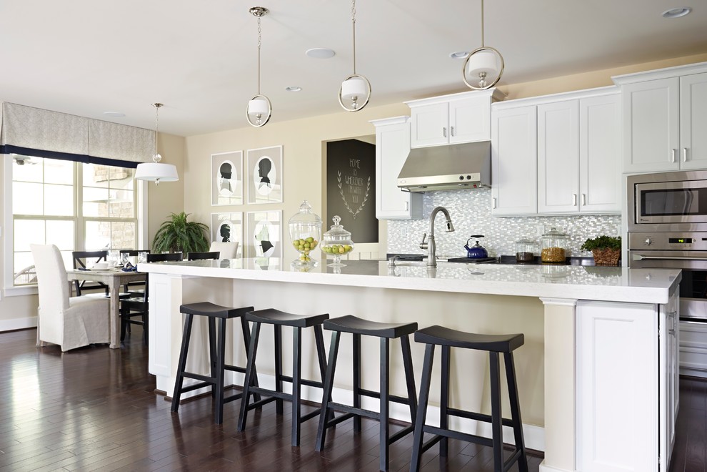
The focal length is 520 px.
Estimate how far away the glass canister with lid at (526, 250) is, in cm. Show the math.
Endpoints: (526, 237), (526, 263)
Actual size: about 25.3 cm
Size in the image = 263 - 237 = 26 px
Distance = focal length * actual size / size in the image = 520 * 25.3 / 26 = 506.0 cm
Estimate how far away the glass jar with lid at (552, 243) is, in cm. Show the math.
Endpoints: (554, 227), (554, 263)
Actual size: about 34.2 cm
Size in the image = 263 - 227 = 36 px
Distance = focal length * actual size / size in the image = 520 * 34.2 / 36 = 494.0 cm
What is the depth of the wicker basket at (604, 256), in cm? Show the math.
Endpoints: (591, 253), (620, 255)
Actual size: about 25.3 cm
Size in the image = sqrt((620 - 591)^2 + (255 - 253)^2) = 29 px
Distance = focal length * actual size / size in the image = 520 * 25.3 / 29 = 453.7 cm
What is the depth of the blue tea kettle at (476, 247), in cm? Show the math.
Endpoints: (476, 234), (476, 259)
Actual size: about 25.0 cm
Size in the image = 259 - 234 = 25 px
Distance = focal length * actual size / size in the image = 520 * 25.0 / 25 = 520.0 cm
